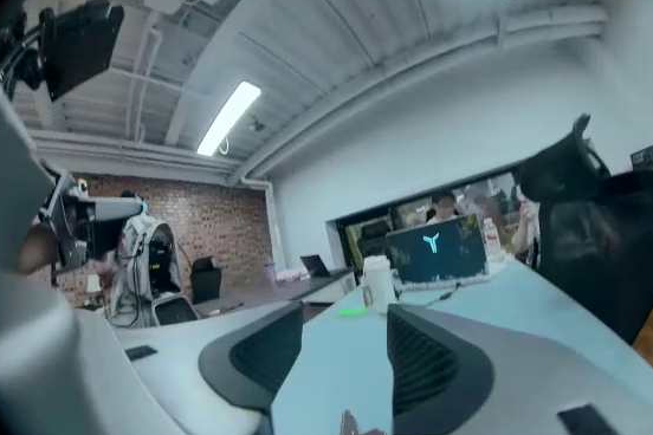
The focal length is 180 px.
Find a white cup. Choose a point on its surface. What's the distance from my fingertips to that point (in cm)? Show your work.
Where the fingertips would meet: at (339, 296), depth: about 10.7 cm
White cup: at (379, 280), depth: about 50.4 cm
Ahead = object depth - fingertip depth = 50.4 - 10.7 = 39.7 cm
Right of the fingertips: about 9.3 cm
Down from the fingertips: about 15.0 cm
Straight-line distance = sqrt(ahead^2 + right^2 + down^2) = sqrt(39.7^2 + 9.3^2 + 15.0^2) = 43.4 cm
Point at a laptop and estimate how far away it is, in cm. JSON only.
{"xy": [440, 248], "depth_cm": 59.0}
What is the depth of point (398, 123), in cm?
191.2
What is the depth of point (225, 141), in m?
2.132
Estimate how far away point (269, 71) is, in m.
1.434
